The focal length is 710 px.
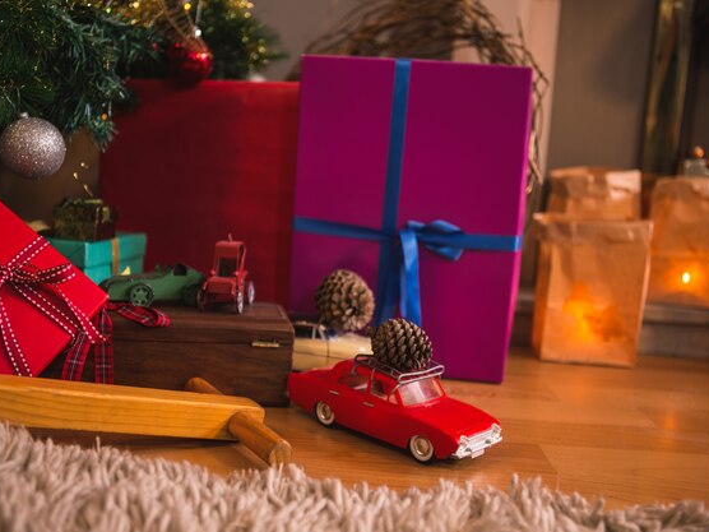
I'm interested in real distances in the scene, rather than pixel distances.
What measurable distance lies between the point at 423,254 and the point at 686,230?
689mm

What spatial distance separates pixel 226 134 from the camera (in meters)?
1.36

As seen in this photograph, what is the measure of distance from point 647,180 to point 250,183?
1.03m

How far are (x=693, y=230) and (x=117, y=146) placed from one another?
122 centimetres

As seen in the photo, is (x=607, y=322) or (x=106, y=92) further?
(x=607, y=322)

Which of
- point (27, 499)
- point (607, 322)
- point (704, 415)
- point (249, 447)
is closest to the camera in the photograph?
point (27, 499)

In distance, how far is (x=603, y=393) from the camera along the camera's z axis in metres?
1.26

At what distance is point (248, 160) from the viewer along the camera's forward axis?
1363mm

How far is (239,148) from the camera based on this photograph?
1364mm

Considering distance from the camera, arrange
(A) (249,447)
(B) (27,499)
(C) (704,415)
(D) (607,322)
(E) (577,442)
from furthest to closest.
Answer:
(D) (607,322) → (C) (704,415) → (E) (577,442) → (A) (249,447) → (B) (27,499)

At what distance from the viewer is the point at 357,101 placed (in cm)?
123

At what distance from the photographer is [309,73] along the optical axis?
1.23 metres

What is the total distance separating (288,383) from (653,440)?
533 mm

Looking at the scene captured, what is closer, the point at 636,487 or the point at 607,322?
the point at 636,487

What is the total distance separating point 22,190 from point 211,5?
54 centimetres

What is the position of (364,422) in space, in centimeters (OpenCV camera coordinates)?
(1, 21, 93)

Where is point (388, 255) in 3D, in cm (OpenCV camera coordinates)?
(6, -2, 125)

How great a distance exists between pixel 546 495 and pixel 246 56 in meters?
1.12

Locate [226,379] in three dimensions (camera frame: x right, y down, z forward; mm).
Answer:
(-185, 164, 1027)

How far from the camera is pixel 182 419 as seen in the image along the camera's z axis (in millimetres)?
859

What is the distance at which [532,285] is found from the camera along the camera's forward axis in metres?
1.80

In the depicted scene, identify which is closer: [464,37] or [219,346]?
[219,346]

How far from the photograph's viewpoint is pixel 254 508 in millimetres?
673
